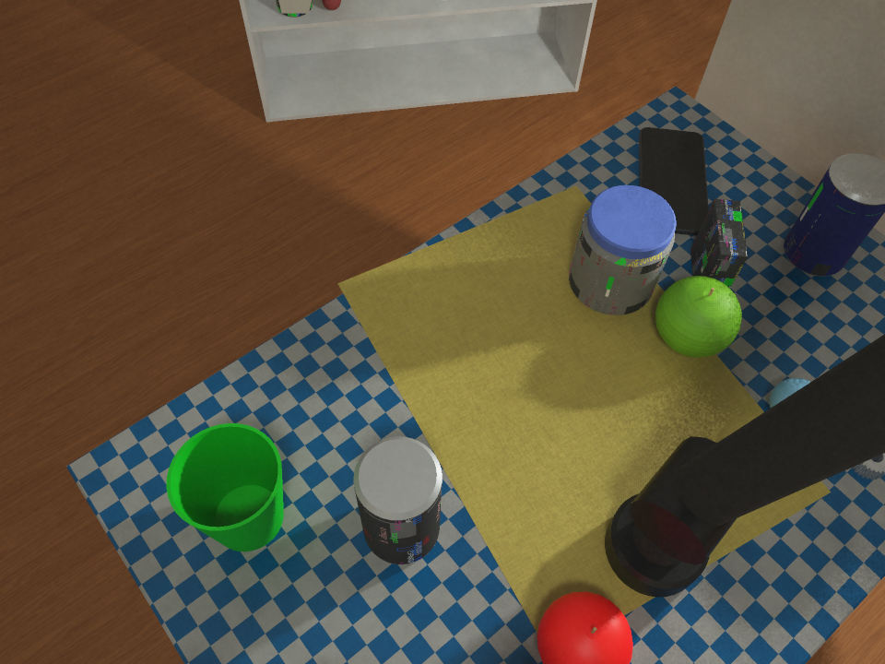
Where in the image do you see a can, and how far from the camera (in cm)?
[399,499], 57.2 cm

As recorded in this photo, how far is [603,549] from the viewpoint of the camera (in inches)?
26.73

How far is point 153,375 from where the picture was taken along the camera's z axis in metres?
1.591

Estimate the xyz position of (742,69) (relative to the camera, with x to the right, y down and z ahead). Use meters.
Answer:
(0.383, -0.335, 1.003)

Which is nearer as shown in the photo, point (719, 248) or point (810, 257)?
point (719, 248)

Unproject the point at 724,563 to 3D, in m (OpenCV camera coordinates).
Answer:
(0.242, 0.199, 0.674)

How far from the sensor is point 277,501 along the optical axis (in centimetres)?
61.5

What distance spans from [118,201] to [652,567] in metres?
1.592

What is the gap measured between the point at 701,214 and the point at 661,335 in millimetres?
186

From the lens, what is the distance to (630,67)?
83.44 inches

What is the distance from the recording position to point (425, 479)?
58.1 cm

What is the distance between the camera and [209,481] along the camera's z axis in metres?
0.664

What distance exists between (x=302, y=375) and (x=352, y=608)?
8.92 inches

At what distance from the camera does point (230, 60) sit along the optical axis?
2.103 metres

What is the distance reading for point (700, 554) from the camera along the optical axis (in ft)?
1.794

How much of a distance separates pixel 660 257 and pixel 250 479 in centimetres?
42.5

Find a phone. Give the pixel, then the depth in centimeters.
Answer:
(676,173), 90.4 centimeters

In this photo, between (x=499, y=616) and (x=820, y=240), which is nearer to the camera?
(x=499, y=616)

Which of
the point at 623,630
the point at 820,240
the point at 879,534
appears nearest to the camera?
the point at 623,630
